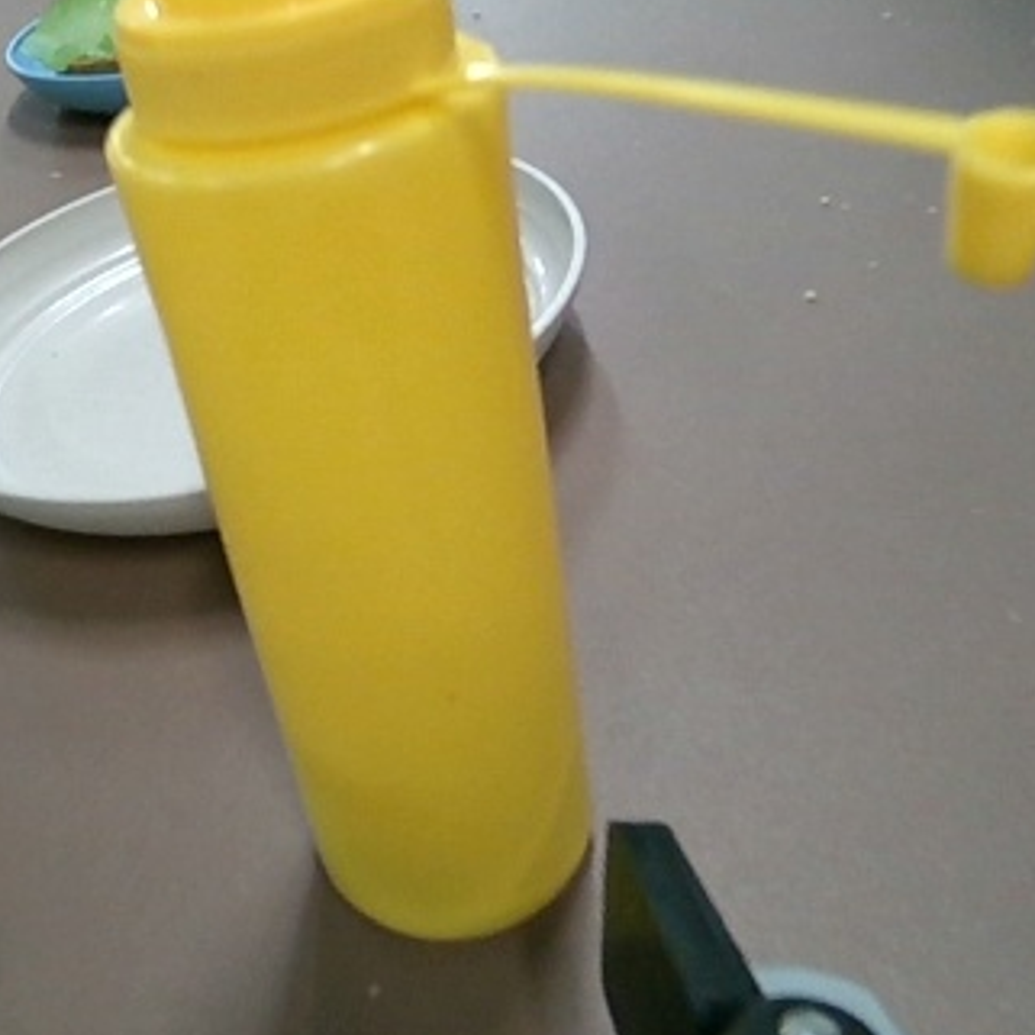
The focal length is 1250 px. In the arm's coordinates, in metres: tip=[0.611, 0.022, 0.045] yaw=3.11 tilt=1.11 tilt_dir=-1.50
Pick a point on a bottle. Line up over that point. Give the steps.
Bottle: pixel (359, 453)
Where the gripper would land: (325, 1030)
Error right in the image ~ 0.026 m
Error up in the image ~ 0.013 m
Image right, in the arm's axes = (cos(yaw), sin(yaw)) = (cos(3.11), sin(3.11)) = (-1.000, 0.032)
Image up, in the arm's axes = (-sin(yaw), cos(yaw)) = (-0.032, -1.000)
Move = error right * image right + error up * image up = 0.026 * (-1.000, 0.032) + 0.013 * (-0.032, -1.000) = (-0.026, -0.012) m
Target = tip + move = (0.611, 0.022) + (-0.026, -0.012) = (0.585, 0.010) m
Distance to move = sqrt((-0.026)**2 + (-0.012)**2) = 0.029 m
Lined up before moving (within 0.02 m)? 0.029 >= 0.02, so no
